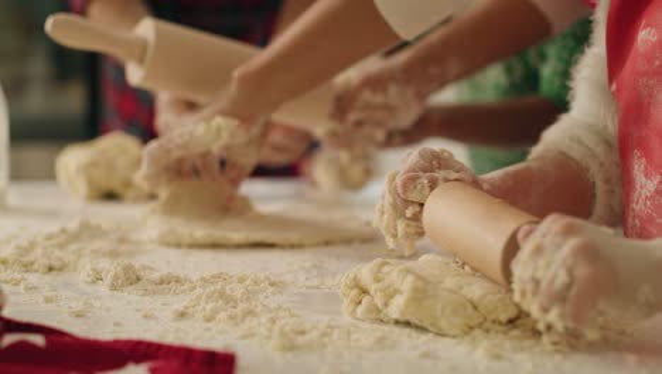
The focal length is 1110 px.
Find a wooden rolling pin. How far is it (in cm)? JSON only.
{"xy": [183, 61], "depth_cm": 123.3}
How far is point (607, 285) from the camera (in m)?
0.780
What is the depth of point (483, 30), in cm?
129.5
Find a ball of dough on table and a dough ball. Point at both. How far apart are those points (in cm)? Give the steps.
Ball of dough on table: at (102, 167), depth ≈ 149.7 cm
Dough ball: at (426, 295), depth ≈ 84.7 cm
Difference in the image plane ≈ 39.6 cm
Depth difference = 149.7 - 84.7 = 65.0 cm
Straight-line distance = sqrt(difference in the image plane^2 + depth difference^2) = sqrt(39.6^2 + 65.0^2) = 76.1 cm
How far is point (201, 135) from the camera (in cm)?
116.9
